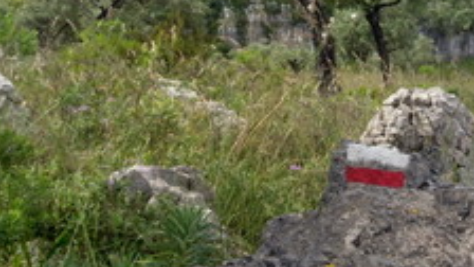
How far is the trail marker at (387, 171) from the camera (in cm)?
230.0
